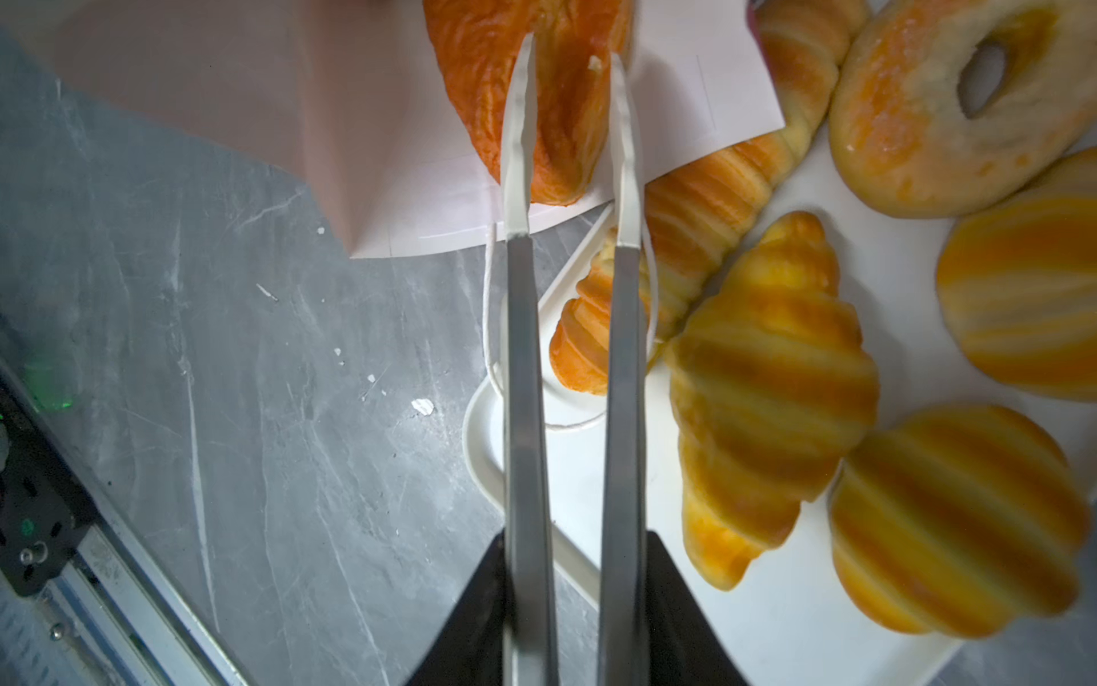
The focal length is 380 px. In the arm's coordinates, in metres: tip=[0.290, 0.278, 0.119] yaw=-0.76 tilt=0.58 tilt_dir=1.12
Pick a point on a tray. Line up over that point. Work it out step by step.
Tray: at (790, 627)
Spot straight below the gripper: (569, 550)
Gap right in the picture ~ 0.081 m
Gap up in the picture ~ -0.071 m
Picture right, in the arm's axes = (cos(yaw), sin(yaw)) = (cos(-0.76), sin(-0.76)) = (0.725, -0.689)
Picture up, in the arm's axes = (-sin(yaw), cos(yaw)) = (0.689, 0.725)
Move = gap right * picture right + gap up * picture up = 0.081 * (0.725, -0.689) + (-0.071) * (0.689, 0.725) = (0.010, -0.107) m
Goal = tip + move = (0.290, 0.278) + (0.010, -0.107) = (0.300, 0.171) m
Length of the move = sqrt(0.010**2 + (-0.107)**2) = 0.107 m
Already lined up (within 0.02 m)? 0.107 >= 0.02, so no
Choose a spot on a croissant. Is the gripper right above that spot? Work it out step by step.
Croissant: at (775, 382)
Spot straight below the gripper: (569, 550)
Gap right in the picture ~ 0.064 m
Gap up in the picture ~ 0.037 m
Picture right, in the arm's axes = (cos(yaw), sin(yaw)) = (cos(-0.76), sin(-0.76)) = (0.725, -0.689)
Picture up, in the arm's axes = (-sin(yaw), cos(yaw)) = (0.689, 0.725)
Move = gap right * picture right + gap up * picture up = 0.064 * (0.725, -0.689) + 0.037 * (0.689, 0.725) = (0.072, -0.017) m
Goal = tip + move = (0.290, 0.278) + (0.072, -0.017) = (0.362, 0.261) m
Length of the move = sqrt(0.072**2 + (-0.017)**2) = 0.074 m
Lined up (within 0.02 m)? 0.074 >= 0.02, so no
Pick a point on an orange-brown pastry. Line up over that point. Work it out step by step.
Orange-brown pastry: at (961, 520)
Spot straight below the gripper: (569, 550)
Gap right in the picture ~ 0.121 m
Gap up in the picture ~ -0.007 m (as if seen from straight overhead; perspective puts the point's pixel above the landing spot)
Picture right, in the arm's axes = (cos(yaw), sin(yaw)) = (cos(-0.76), sin(-0.76)) = (0.725, -0.689)
Picture up, in the arm's axes = (-sin(yaw), cos(yaw)) = (0.689, 0.725)
Move = gap right * picture right + gap up * picture up = 0.121 * (0.725, -0.689) + (-0.007) * (0.689, 0.725) = (0.083, -0.088) m
Goal = tip + move = (0.290, 0.278) + (0.083, -0.088) = (0.373, 0.190) m
Length of the move = sqrt(0.083**2 + (-0.088)**2) = 0.121 m
Already lined up (within 0.02 m)? 0.121 >= 0.02, so no
